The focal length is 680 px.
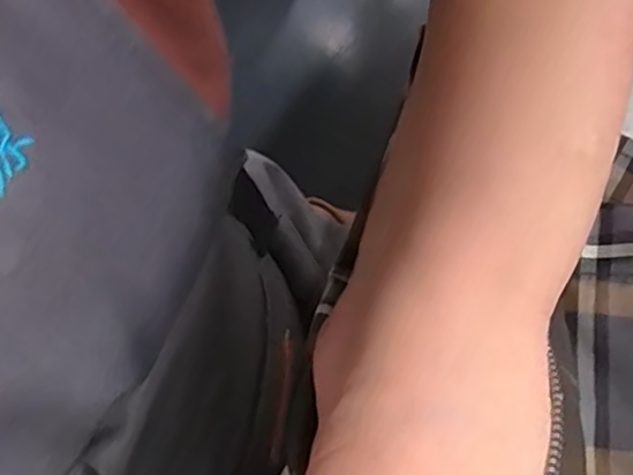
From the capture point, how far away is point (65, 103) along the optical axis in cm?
17.7

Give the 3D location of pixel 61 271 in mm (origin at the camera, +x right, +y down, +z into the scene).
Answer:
(-65, 9, 180)

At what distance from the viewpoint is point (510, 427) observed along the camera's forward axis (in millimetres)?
133

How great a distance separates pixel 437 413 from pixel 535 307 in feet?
0.113

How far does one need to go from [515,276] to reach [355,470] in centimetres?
5.3

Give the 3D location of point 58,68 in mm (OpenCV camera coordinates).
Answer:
(-62, -41, 173)

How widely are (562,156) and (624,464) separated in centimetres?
14.7

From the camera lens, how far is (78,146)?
0.595ft

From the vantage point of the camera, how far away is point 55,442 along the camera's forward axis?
18.9 cm

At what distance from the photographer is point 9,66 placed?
6.52 inches

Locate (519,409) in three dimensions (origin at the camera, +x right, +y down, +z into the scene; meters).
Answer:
(0.042, 0.035, 0.136)

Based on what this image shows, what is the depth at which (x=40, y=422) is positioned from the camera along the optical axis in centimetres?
18.3

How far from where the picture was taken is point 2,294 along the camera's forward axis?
6.68 inches

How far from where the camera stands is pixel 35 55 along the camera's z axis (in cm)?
16.9

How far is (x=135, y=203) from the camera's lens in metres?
0.197
